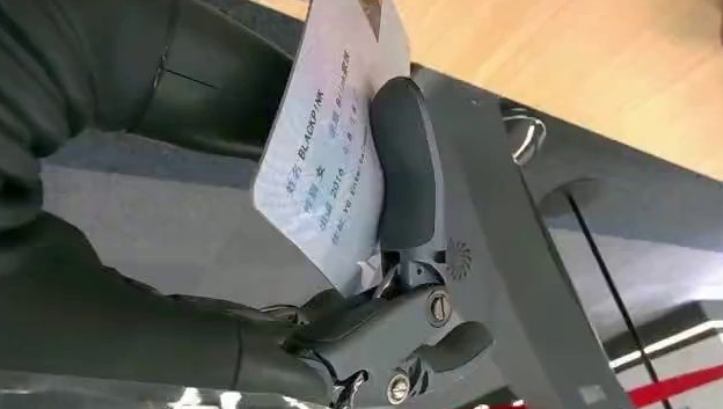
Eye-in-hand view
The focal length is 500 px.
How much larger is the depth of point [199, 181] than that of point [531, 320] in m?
0.48 m
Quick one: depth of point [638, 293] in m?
3.56 m
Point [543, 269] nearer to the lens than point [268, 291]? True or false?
true
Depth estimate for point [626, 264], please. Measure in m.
2.96 m
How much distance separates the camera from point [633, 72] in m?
0.31 m
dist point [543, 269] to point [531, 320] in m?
0.16 m
